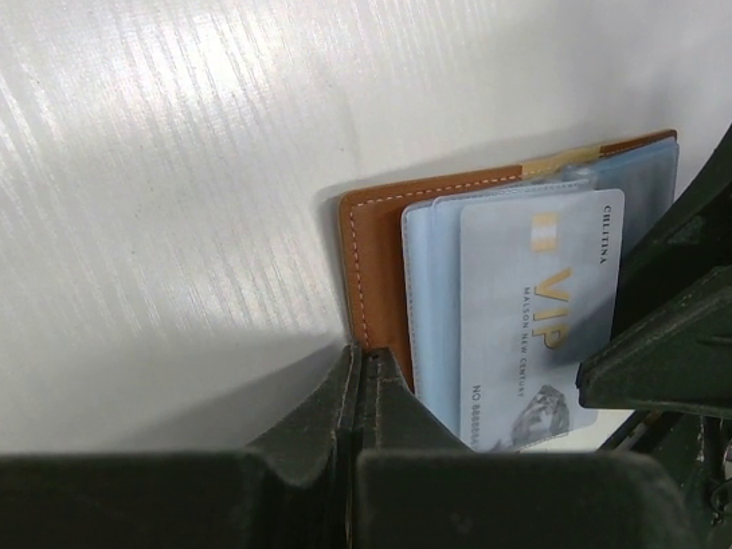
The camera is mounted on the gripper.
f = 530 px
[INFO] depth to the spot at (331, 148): 14 cm
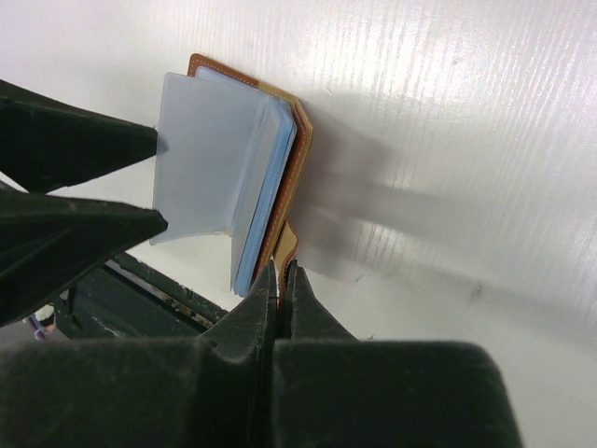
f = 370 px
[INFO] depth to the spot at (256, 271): 18 cm
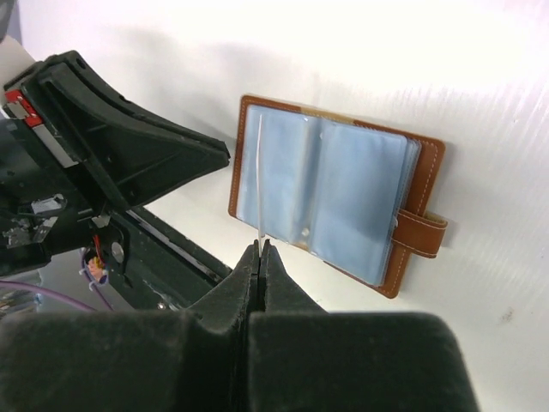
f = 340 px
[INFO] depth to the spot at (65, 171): 21 cm
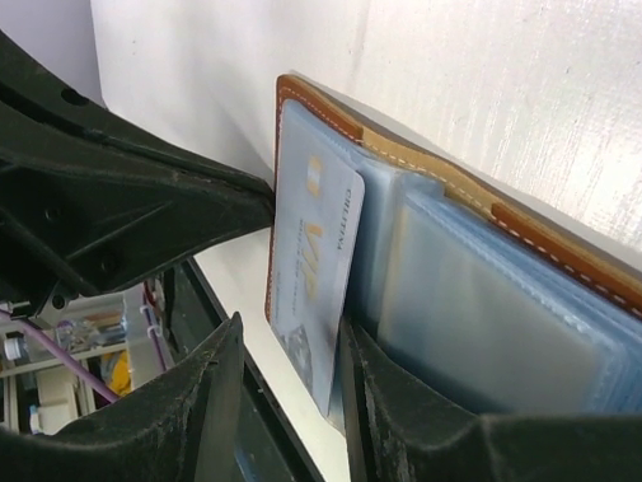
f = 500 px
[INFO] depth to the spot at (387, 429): 7 cm
